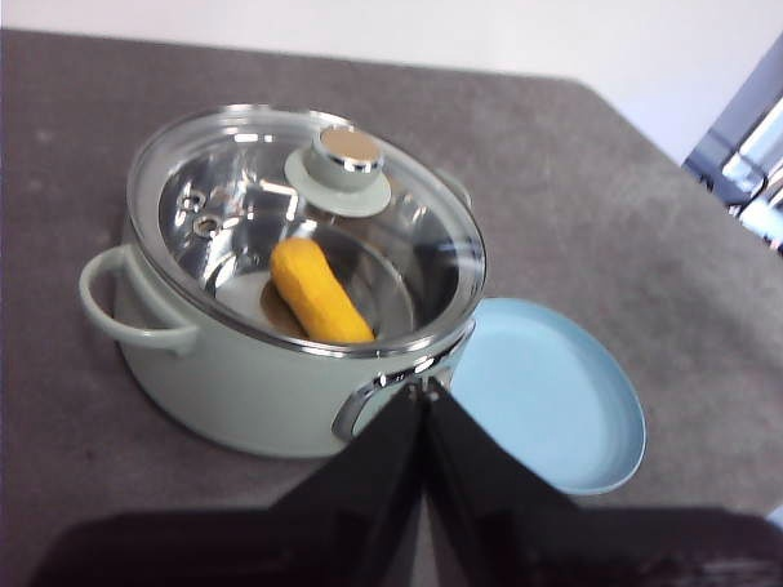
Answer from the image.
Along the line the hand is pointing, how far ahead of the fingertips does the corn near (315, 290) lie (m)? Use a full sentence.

To be level with the corn near (315, 290), the gripper must still advance 0.278 m.

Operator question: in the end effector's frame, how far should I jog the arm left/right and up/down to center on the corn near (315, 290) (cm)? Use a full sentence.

The sideways and vertical offset from the gripper's axis to the corn near (315, 290) is 7.8 cm left and 8.5 cm down.

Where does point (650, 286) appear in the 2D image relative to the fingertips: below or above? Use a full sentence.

Point (650, 286) appears above the fingertips in the 2D image.

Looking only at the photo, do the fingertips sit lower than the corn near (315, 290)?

Yes.

